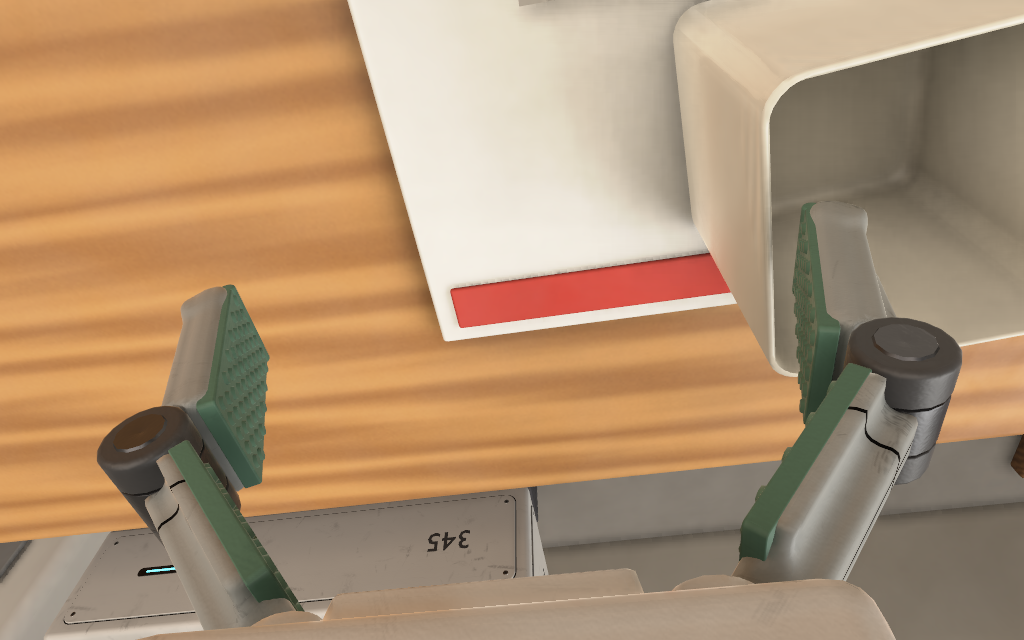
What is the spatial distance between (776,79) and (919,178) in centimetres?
14.5

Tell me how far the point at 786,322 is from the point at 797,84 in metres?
0.09

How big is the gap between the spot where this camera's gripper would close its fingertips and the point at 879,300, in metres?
0.08

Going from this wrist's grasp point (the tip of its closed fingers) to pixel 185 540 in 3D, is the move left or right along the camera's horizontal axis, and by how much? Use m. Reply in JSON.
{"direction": "left", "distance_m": 0.053}

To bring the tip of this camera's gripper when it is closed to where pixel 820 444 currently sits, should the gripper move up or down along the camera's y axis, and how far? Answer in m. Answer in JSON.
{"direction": "down", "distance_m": 0.026}

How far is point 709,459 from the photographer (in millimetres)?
365

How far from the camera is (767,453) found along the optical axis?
36.2cm

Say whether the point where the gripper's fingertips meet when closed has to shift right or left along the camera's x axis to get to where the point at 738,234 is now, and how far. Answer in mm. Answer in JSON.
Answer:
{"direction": "right", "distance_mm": 67}

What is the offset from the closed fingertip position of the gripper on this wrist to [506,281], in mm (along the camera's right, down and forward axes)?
(-3, -9, 122)

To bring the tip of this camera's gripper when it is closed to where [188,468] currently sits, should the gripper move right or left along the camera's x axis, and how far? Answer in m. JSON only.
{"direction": "left", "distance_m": 0.055}

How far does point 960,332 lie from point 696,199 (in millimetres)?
98

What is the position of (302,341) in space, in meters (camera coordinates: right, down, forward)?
(-0.108, 0.011, 0.317)

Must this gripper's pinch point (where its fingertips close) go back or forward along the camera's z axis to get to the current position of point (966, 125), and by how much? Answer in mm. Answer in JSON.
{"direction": "forward", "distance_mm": 51}

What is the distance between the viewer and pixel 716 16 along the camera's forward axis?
0.629 ft

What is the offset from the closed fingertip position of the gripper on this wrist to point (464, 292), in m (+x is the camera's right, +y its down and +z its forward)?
(-0.022, -0.004, 0.124)

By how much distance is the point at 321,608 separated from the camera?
1.487 feet

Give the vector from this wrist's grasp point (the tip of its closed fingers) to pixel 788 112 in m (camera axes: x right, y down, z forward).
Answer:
(0.105, -0.070, 0.078)

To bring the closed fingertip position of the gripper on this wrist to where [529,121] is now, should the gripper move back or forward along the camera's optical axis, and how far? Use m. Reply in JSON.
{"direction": "forward", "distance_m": 0.082}

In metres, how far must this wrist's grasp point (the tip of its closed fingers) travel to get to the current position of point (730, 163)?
0.07

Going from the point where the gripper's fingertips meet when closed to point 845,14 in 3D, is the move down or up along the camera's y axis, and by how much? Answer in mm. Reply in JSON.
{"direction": "up", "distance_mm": 70}
